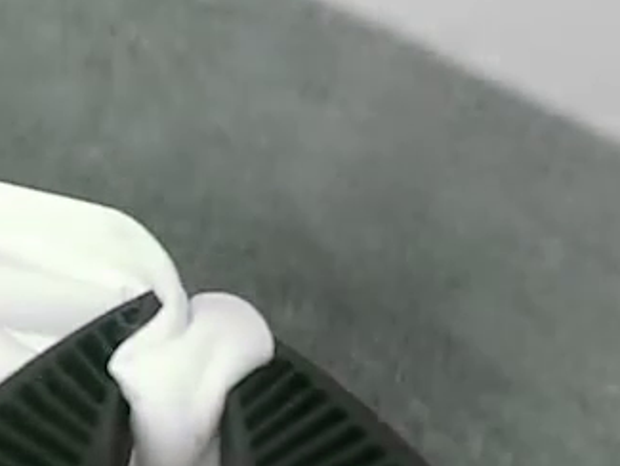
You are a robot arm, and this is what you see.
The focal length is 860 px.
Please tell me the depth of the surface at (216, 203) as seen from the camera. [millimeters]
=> 379
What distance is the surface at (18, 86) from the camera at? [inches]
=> 14.2
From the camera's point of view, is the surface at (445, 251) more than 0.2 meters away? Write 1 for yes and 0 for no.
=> 1
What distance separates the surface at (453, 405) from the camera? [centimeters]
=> 39.3
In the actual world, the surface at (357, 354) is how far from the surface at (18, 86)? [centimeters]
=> 18.8
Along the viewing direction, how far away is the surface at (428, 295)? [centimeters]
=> 40.5
